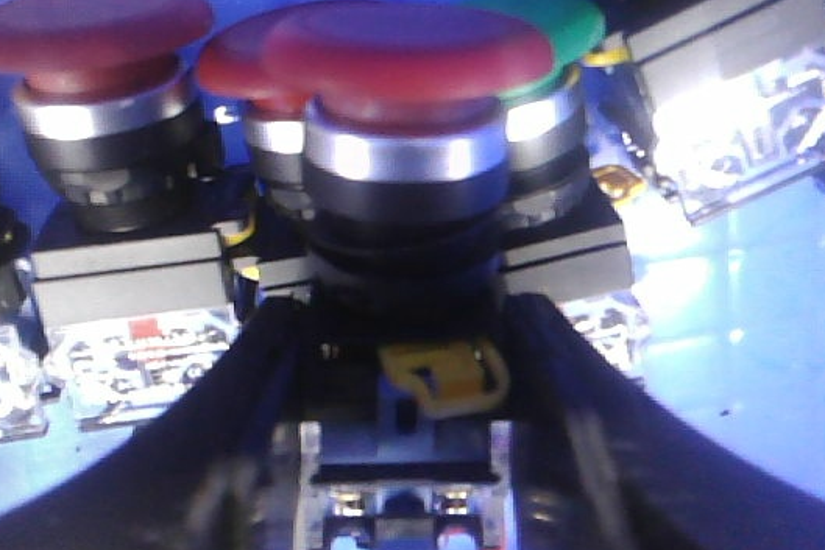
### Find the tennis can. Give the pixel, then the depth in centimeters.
I can't find the tennis can in this picture.

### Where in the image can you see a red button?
x=407, y=53

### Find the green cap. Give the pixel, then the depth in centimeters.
x=563, y=22, 12 cm

